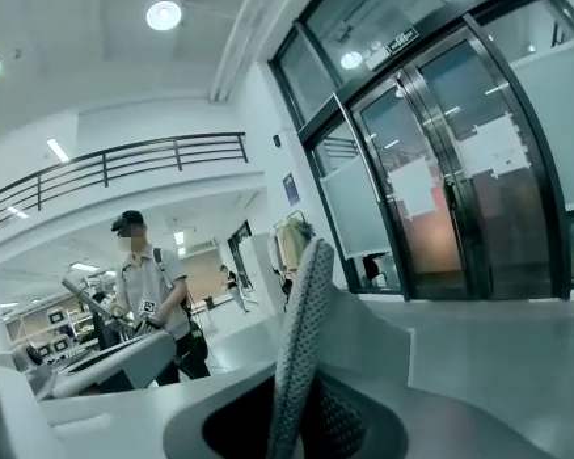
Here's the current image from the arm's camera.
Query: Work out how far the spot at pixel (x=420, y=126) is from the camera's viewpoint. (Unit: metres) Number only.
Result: 1.621
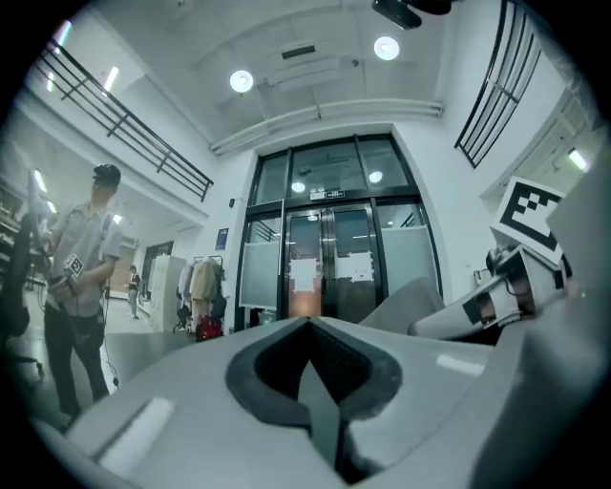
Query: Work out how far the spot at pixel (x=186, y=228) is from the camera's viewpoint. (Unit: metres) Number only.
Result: 3.145
